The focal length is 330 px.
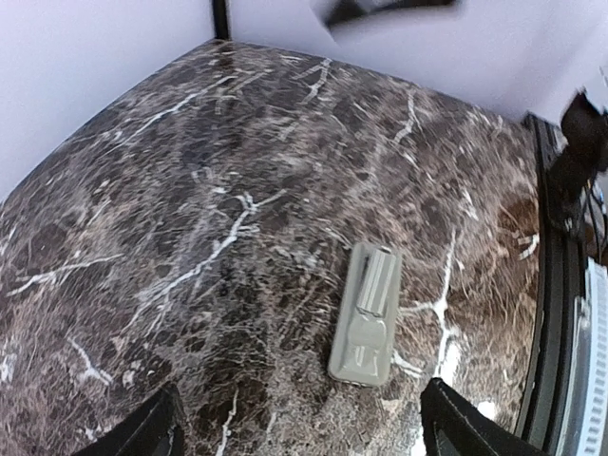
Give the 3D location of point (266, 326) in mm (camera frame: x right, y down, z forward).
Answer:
(-26, 84, 274)

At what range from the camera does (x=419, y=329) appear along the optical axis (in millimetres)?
271

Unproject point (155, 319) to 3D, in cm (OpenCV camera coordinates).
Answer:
(-12.9, 8.2, 27.2)

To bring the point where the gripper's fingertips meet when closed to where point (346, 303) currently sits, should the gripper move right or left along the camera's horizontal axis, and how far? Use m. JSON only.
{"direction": "right", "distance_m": 0.040}

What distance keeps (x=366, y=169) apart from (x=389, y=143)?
0.066 m

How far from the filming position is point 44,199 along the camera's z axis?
360 millimetres

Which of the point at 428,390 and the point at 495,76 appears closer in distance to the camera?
the point at 428,390

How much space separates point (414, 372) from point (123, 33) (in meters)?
0.687

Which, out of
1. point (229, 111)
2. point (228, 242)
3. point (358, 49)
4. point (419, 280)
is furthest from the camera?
point (358, 49)

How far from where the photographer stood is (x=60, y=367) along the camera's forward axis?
23.6cm

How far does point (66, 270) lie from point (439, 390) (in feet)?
1.205

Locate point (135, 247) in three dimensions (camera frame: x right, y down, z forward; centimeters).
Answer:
(-17.1, 1.9, 31.9)

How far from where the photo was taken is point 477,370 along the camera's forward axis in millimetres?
244

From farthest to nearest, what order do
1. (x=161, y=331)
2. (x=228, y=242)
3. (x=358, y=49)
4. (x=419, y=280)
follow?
(x=358, y=49) > (x=228, y=242) > (x=419, y=280) > (x=161, y=331)

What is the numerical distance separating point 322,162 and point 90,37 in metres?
0.464

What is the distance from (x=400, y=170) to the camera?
15.32 inches

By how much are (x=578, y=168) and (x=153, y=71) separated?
0.772m

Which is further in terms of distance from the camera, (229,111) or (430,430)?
(229,111)

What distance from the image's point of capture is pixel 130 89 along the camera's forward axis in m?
0.522

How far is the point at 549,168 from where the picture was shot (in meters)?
0.385

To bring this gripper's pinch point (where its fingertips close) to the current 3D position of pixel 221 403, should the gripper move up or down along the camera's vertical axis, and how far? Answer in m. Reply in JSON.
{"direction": "down", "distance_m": 0.085}

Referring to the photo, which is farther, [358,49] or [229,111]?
[358,49]

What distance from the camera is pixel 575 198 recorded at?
1.125ft

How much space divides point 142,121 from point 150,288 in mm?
298

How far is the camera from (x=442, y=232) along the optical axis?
1.093 feet

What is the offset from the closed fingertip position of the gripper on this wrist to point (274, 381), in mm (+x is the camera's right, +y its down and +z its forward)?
(-20, 69, 153)

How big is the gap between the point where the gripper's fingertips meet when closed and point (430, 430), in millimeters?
41
